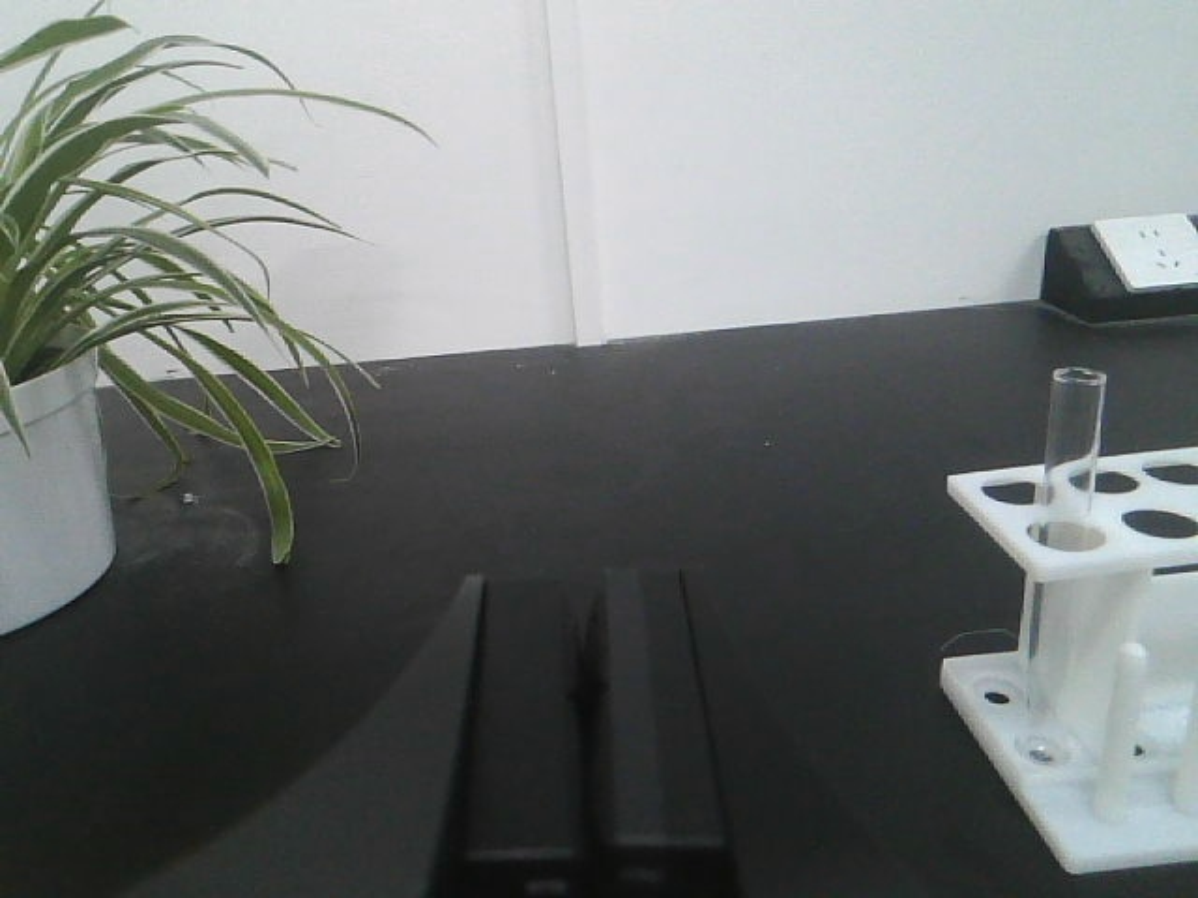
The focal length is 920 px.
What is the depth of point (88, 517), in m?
0.507
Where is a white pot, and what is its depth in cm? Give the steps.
Position in the image: (47, 515)
Endpoints: (58, 369), (58, 610)
Size in pixels = 610 - 369 = 241 px
Actual size ~ 13.0 cm
Distance = focal length * actual size / size in pixels = 920 * 13.0 / 241 = 49.6 cm
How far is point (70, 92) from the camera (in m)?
0.530
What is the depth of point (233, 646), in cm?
44.9
